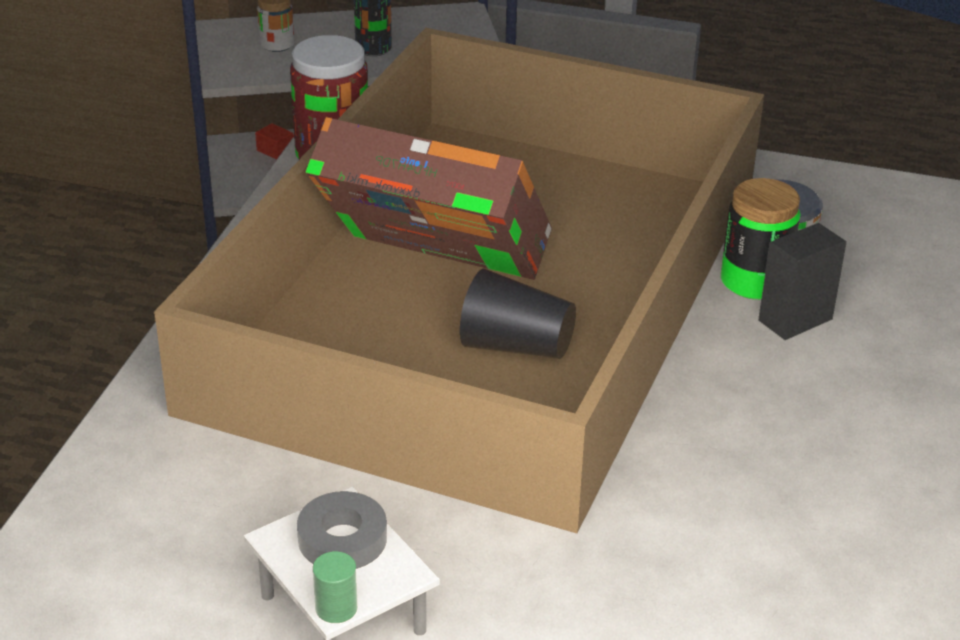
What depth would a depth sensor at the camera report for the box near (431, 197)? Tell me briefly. 154 cm or so.
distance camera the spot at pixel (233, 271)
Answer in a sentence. The camera is 153 cm from the spot at pixel (233, 271).
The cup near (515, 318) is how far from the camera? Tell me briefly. Roughly 152 cm.
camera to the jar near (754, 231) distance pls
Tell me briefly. 161 cm or so.
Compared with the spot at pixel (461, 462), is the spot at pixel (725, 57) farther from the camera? Yes
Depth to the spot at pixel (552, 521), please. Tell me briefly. 139 cm from the camera.
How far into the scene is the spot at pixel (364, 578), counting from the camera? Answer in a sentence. I'd say 125 cm.
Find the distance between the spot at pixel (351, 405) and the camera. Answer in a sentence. The depth is 140 cm.
